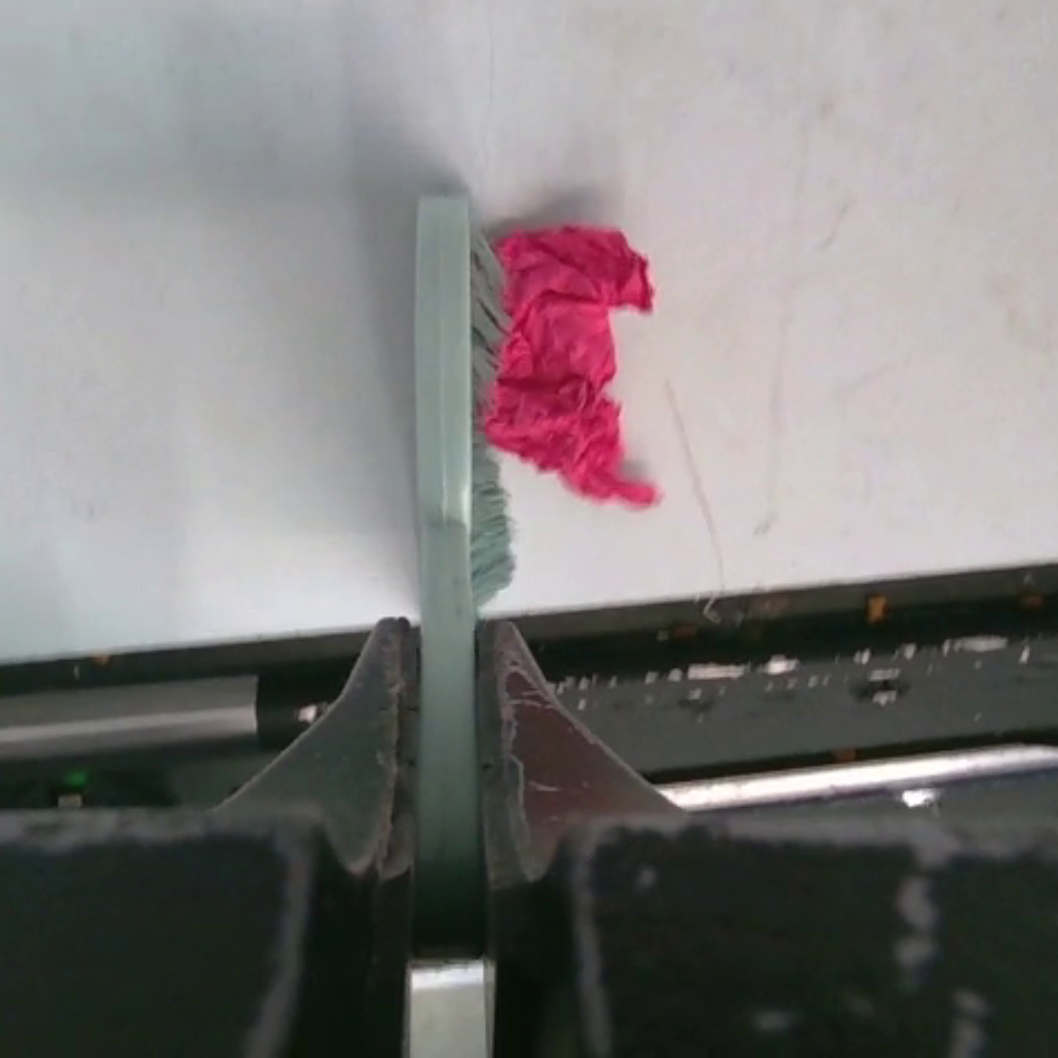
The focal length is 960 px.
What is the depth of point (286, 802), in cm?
7.9
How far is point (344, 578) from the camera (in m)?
0.294
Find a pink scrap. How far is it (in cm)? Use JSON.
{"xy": [575, 268], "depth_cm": 25.7}
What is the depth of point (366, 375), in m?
0.271
